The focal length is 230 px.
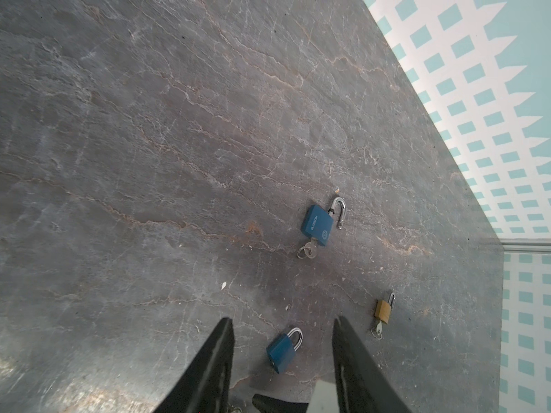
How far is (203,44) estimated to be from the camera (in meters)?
0.233

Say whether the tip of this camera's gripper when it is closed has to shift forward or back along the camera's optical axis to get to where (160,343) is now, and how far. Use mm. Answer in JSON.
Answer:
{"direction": "forward", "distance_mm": 95}

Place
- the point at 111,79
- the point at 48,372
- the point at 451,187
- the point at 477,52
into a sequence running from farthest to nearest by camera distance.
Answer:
the point at 451,187
the point at 477,52
the point at 111,79
the point at 48,372

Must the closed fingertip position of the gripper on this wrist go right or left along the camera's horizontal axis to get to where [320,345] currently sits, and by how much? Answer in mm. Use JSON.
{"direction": "right", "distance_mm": 52}

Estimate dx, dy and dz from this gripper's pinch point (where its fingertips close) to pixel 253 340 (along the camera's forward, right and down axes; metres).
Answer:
(0.138, -0.023, 0.076)

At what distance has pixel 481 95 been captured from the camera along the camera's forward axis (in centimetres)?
47.7

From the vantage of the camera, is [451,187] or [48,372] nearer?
[48,372]

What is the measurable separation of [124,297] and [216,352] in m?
0.145

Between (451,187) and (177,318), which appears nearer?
(177,318)

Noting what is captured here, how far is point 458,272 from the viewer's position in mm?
516

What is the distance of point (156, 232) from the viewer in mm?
196

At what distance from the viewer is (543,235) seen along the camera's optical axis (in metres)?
0.684

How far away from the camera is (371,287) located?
0.342 m

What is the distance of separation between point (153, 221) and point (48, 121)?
0.094 meters

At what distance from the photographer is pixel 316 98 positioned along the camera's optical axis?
0.316 m

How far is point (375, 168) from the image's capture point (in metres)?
0.377

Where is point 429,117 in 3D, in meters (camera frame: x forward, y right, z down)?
(0.514, 0.355, -0.191)

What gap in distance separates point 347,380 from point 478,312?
2.302 feet

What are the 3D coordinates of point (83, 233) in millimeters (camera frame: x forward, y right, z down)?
(171, -138, 18)

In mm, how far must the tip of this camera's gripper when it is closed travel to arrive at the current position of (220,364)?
26

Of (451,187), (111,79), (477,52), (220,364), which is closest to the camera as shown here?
(220,364)

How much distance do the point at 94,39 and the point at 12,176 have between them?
113 mm

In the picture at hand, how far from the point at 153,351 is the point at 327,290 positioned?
0.194 meters

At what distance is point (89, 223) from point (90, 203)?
1.4 cm

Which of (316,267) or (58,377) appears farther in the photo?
(316,267)

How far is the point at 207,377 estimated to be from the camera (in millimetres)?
66

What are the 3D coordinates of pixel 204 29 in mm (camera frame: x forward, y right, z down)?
(235, -73, -171)
